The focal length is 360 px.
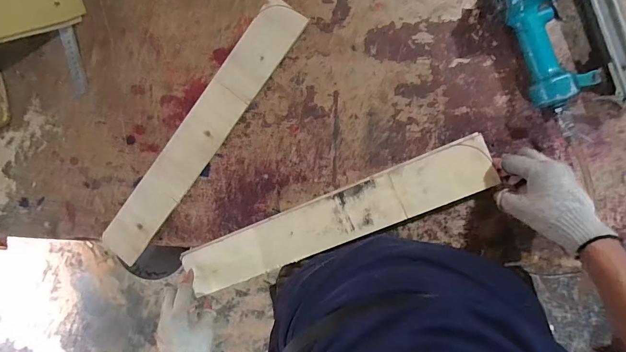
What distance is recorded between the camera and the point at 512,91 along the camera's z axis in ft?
1.79

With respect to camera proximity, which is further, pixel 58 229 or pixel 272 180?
pixel 58 229

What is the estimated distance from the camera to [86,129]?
0.65 meters

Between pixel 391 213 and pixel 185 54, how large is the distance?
44.3 centimetres

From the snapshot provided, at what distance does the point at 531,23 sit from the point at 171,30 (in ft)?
1.86

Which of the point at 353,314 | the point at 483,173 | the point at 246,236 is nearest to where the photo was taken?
the point at 353,314

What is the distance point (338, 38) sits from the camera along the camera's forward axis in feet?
1.91

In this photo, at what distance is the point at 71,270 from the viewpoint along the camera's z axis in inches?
57.49

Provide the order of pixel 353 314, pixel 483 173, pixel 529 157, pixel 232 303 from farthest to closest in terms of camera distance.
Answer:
pixel 232 303 > pixel 483 173 > pixel 529 157 > pixel 353 314

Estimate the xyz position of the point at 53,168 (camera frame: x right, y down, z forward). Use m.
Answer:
(-0.492, -0.014, 0.666)

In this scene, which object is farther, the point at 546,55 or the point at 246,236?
the point at 246,236

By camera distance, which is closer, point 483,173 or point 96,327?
point 483,173

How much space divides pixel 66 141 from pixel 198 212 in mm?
289

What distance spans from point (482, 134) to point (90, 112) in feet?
2.21

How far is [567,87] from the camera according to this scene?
0.49 m

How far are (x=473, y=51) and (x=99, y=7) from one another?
0.64m

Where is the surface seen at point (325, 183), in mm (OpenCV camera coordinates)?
(21, 13, 595)

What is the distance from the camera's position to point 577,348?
119.6 cm

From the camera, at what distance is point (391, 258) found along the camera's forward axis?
0.45 m

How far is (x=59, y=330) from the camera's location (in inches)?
58.66

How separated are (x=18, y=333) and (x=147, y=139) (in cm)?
156.0

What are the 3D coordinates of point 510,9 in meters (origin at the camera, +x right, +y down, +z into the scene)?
(0.272, -0.229, 0.494)

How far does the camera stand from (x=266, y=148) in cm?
60.7
